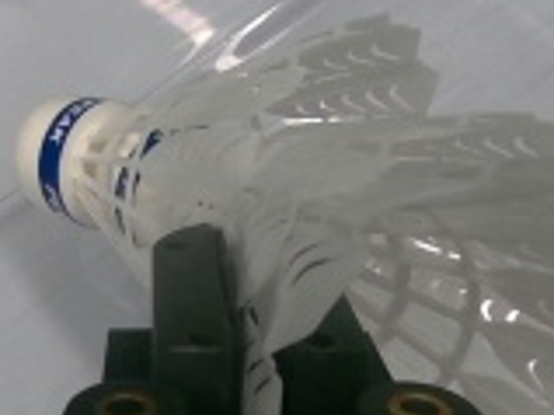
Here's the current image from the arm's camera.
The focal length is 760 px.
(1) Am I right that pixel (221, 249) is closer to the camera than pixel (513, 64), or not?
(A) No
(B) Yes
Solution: (B)
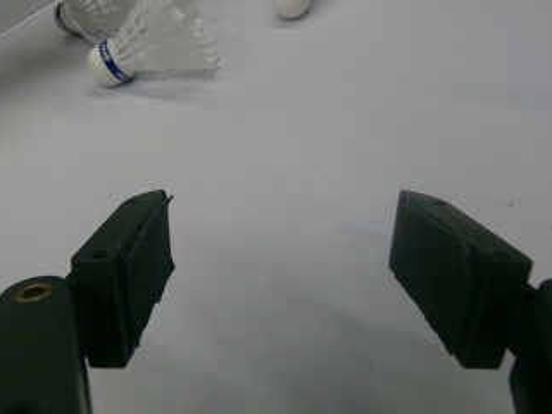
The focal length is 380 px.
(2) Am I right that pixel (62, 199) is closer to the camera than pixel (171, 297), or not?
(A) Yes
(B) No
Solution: (B)
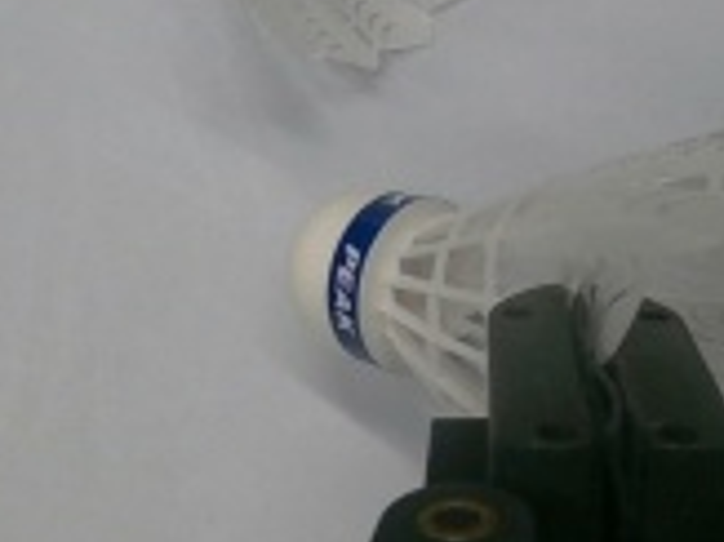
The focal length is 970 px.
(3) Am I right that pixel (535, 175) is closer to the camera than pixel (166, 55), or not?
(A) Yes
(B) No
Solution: (A)
